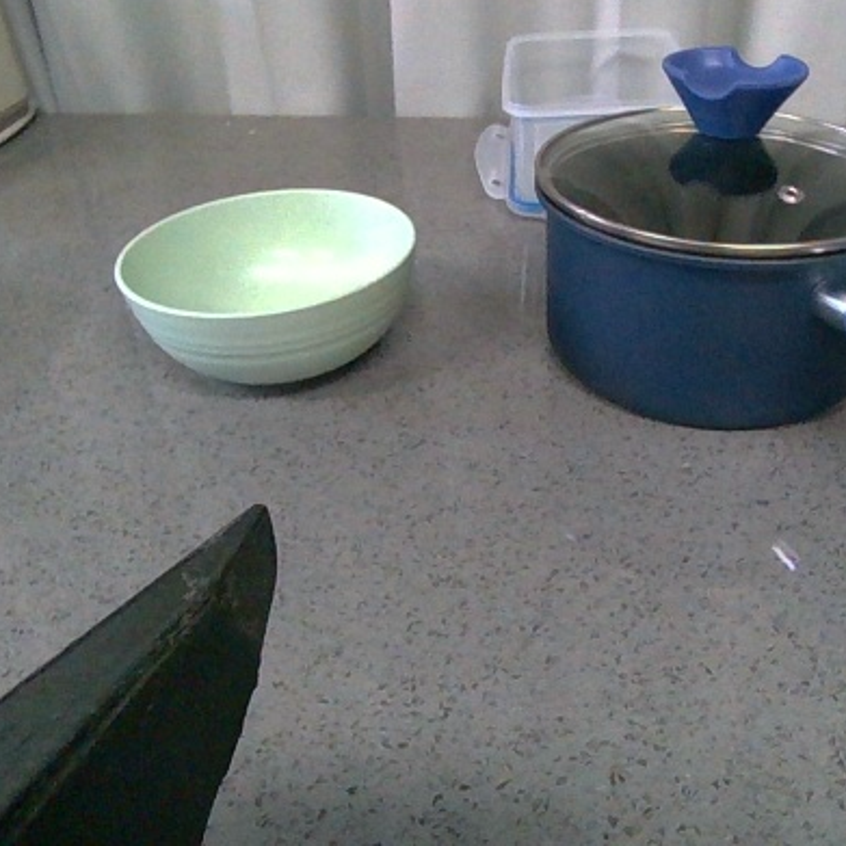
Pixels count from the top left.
The estimated depth of the green bowl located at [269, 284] from the camera is 45.5 centimeters.
The lateral correction needed for the green bowl is to the left.
